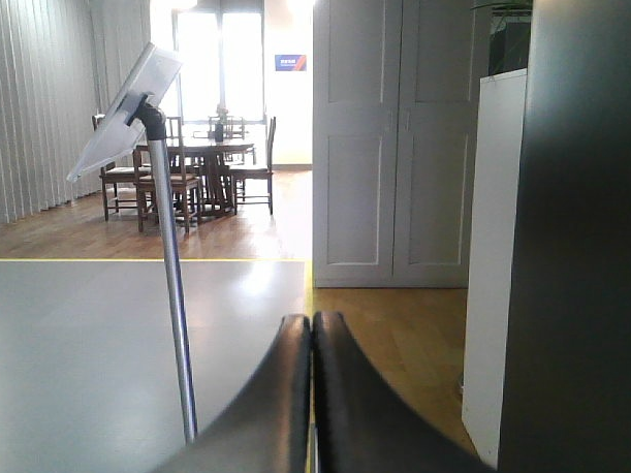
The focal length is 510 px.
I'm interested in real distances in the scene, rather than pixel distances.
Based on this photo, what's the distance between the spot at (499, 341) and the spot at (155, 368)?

about 1406mm

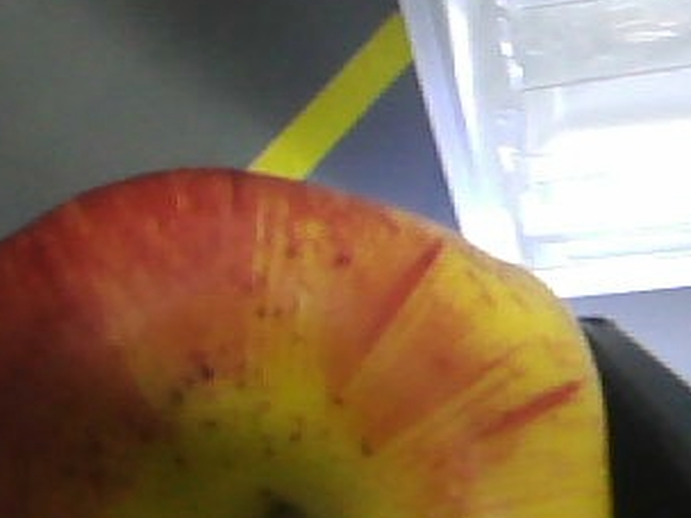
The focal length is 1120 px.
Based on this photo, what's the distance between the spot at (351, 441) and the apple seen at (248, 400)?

about 8mm

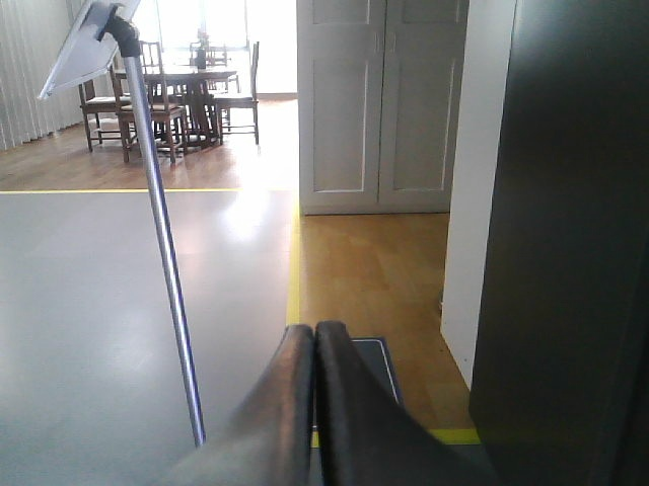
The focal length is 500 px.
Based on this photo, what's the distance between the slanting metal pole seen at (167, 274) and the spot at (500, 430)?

about 837mm

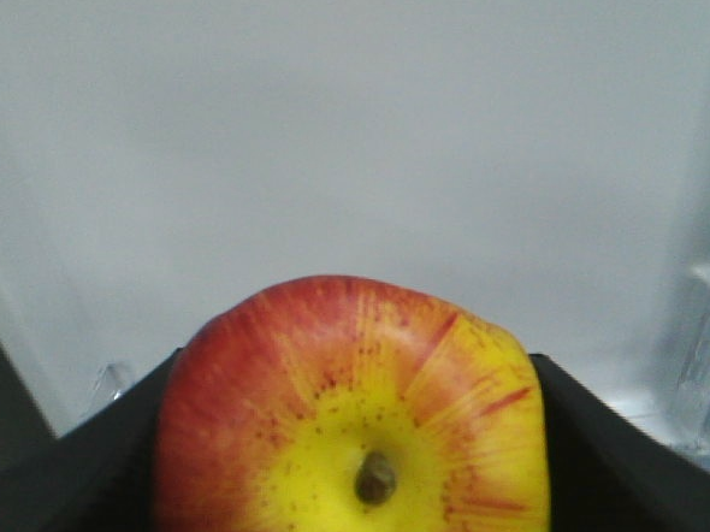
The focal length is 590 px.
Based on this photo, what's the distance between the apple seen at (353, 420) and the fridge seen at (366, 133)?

about 144mm

